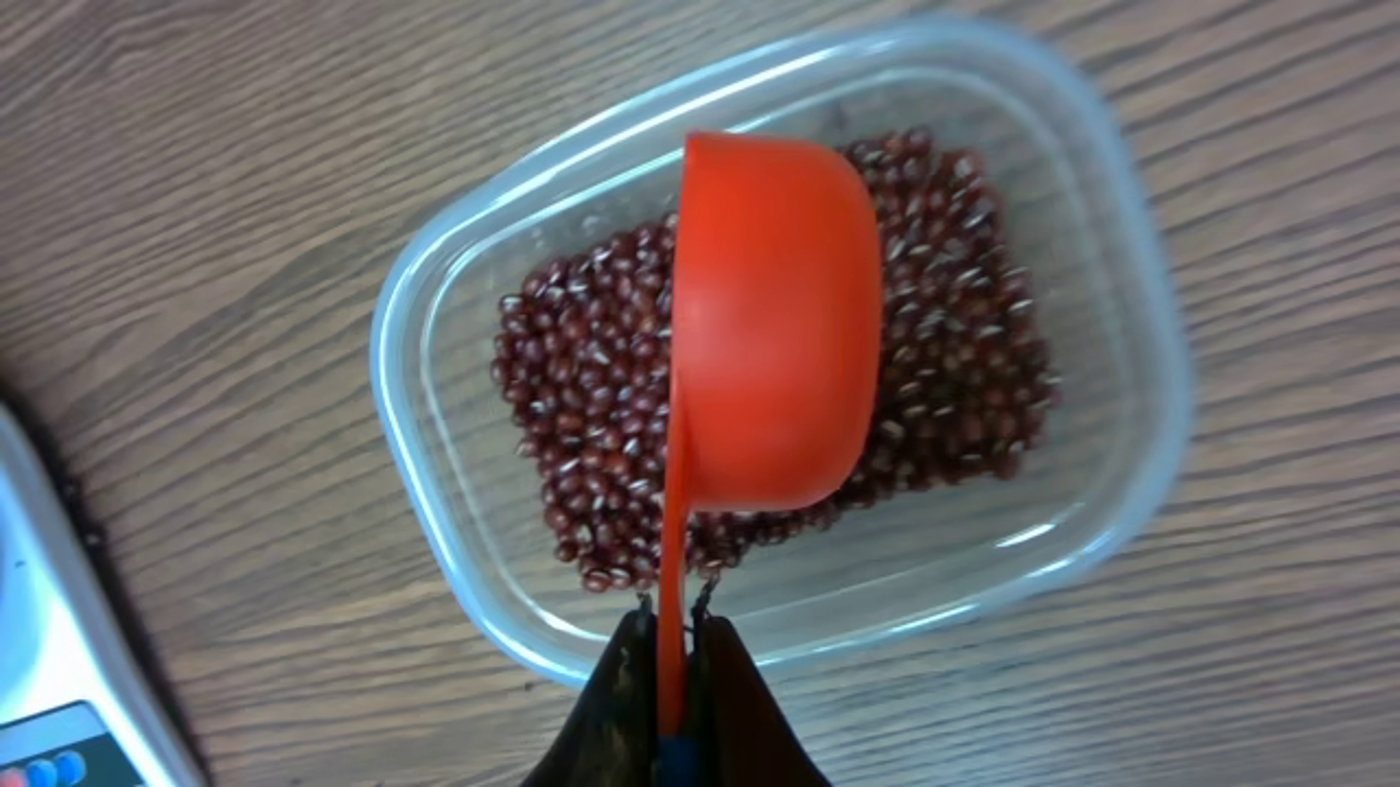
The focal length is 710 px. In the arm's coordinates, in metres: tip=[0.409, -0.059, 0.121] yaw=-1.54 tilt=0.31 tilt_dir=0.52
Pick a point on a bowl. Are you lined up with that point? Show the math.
Bowl: at (930, 558)
Spot straight below the gripper: (757, 437)
Offset right in the image ≈ 0.054 m
Offset up in the image ≈ -0.036 m
Image right, in the arm's axes = (cos(yaw), sin(yaw)) = (cos(-1.54), sin(-1.54)) = (0.031, -1.000)
Image up, in the arm's axes = (-sin(yaw), cos(yaw)) = (1.000, 0.031)
Move = offset right × image right + offset up × image up = 0.054 × (0.031, -1.000) + (-0.036) × (1.000, 0.031) = (-0.034, -0.055) m
Target = tip + move = (0.409, -0.059) + (-0.034, -0.055) = (0.375, -0.114) m
Distance to move = √((-0.034)² + (-0.055)²) = 0.065 m
Lined up (within 0.02 m)? 0.065 ≥ 0.02, so no
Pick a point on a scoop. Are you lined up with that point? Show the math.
Scoop: at (775, 307)
Spot straight below the gripper: (757, 437)
Offset right in the image ≈ 0.009 m
Offset up in the image ≈ 0.046 m
Image right, in the arm's axes = (cos(yaw), sin(yaw)) = (cos(-1.54), sin(-1.54)) = (0.031, -1.000)
Image up, in the arm's axes = (-sin(yaw), cos(yaw)) = (1.000, 0.031)
Move = offset right × image right + offset up × image up = 0.009 × (0.031, -1.000) + 0.046 × (1.000, 0.031) = (0.046, -0.008) m
Target = tip + move = (0.409, -0.059) + (0.046, -0.008) = (0.455, -0.067) m
Distance to move = √(0.046² + (-0.008)²) = 0.047 m
Lined up (within 0.02 m)? 0.047 ≥ 0.02, so no
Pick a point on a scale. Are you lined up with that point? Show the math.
Scale: at (90, 733)
Spot straight below the gripper: (757, 437)
Offset right in the image ≈ -0.240 m
Offset up in the image ≈ -0.117 m
Image right, in the arm's axes = (cos(yaw), sin(yaw)) = (cos(-1.54), sin(-1.54)) = (0.031, -1.000)
Image up, in the arm's axes = (-sin(yaw), cos(yaw)) = (1.000, 0.031)
Move = offset right × image right + offset up × image up = -0.240 × (0.031, -1.000) + (-0.117) × (1.000, 0.031) = (-0.124, 0.236) m
Target = tip + move = (0.409, -0.059) + (-0.124, 0.236) = (0.285, 0.177) m
Distance to move = √((-0.124)² + 0.236²) = 0.267 m
Lined up (within 0.02 m)? 0.267 ≥ 0.02, so no
